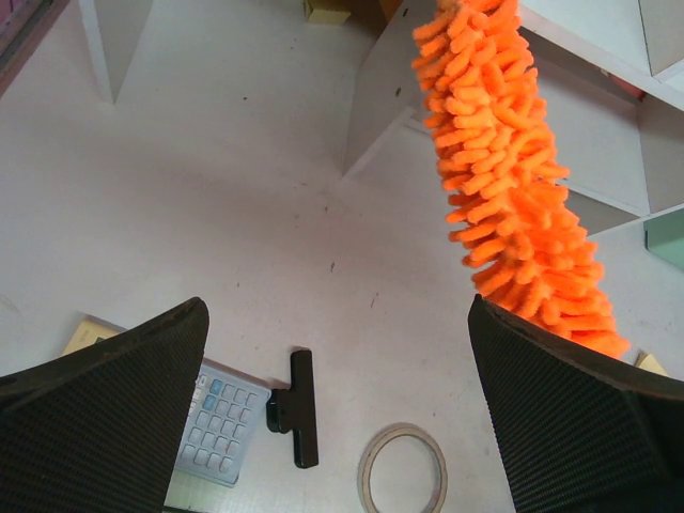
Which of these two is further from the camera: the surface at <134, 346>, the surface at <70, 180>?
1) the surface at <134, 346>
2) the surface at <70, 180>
2
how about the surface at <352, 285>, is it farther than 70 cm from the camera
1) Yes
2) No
2
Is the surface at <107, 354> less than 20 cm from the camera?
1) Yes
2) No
1
